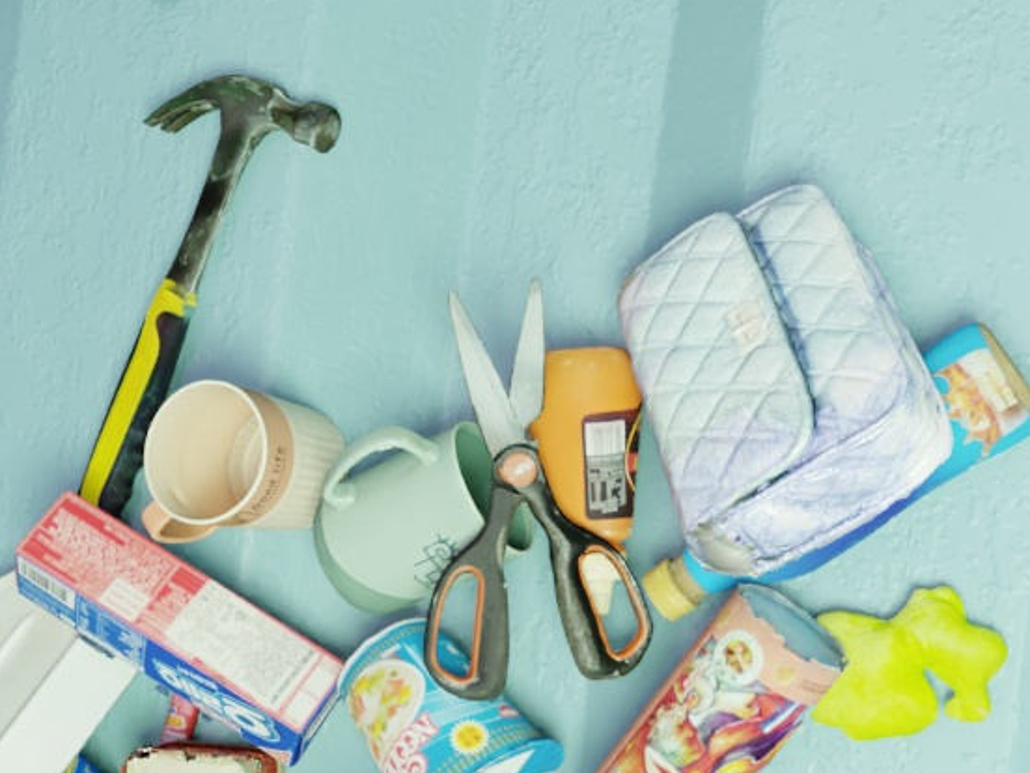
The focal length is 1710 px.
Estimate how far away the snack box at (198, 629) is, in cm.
102.2
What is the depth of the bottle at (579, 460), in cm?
95.1
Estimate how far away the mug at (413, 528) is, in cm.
97.1
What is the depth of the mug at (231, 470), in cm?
102.4
